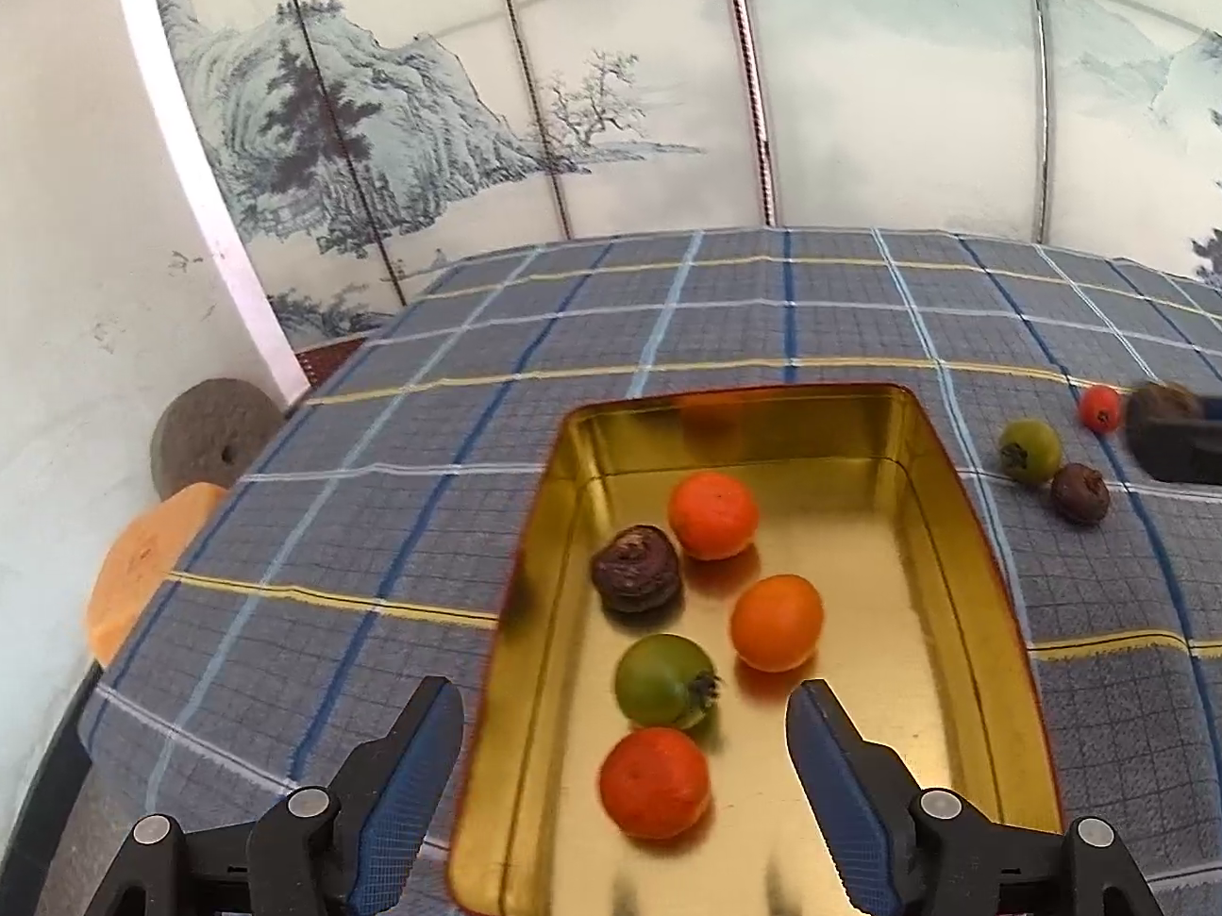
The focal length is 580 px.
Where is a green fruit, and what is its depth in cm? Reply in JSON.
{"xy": [663, 679], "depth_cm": 19.2}
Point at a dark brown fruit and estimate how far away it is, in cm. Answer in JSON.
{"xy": [637, 573], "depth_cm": 24.1}
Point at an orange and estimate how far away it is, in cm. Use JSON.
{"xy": [778, 616], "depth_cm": 20.4}
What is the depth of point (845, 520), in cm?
26.6
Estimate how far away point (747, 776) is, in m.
0.19
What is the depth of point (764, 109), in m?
0.72
